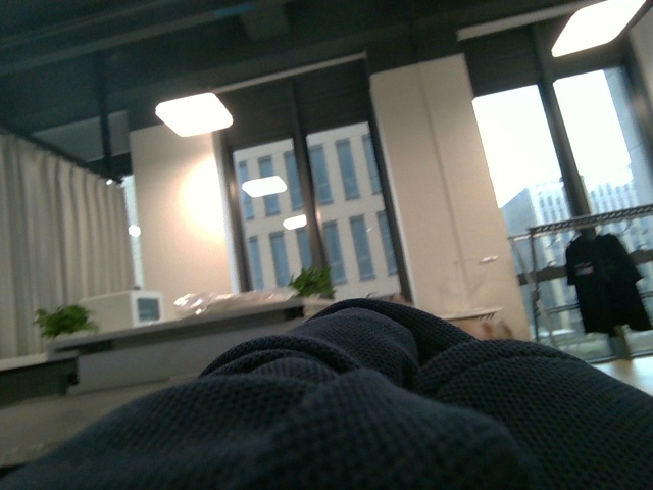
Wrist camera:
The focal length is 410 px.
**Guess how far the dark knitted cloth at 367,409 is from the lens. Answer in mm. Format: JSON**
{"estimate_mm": 59}

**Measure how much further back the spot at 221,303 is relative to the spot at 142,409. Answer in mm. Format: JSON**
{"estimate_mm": 689}

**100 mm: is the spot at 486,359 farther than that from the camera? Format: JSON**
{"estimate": false}

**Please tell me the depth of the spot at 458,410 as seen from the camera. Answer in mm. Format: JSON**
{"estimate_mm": 66}

